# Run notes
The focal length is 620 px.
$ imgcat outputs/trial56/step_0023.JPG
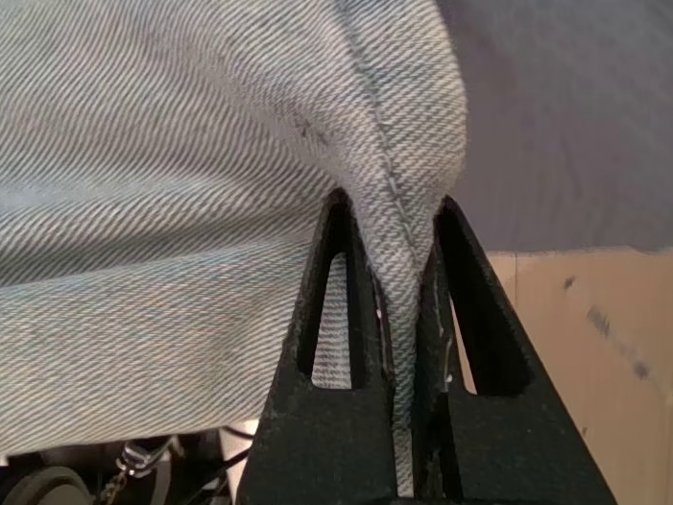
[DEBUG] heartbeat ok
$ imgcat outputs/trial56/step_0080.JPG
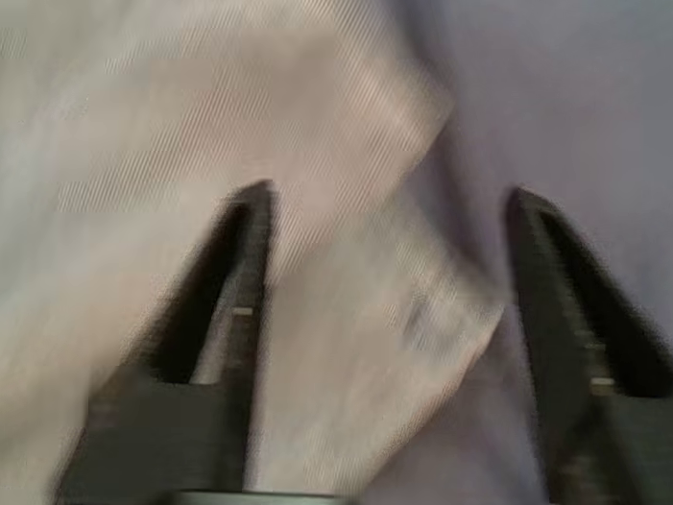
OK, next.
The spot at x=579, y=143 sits 10 inches from the camera.
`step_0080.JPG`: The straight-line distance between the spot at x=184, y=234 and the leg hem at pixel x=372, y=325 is 3 inches.
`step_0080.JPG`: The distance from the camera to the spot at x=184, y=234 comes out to 9 inches.
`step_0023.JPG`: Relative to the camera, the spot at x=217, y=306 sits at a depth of 6 inches.
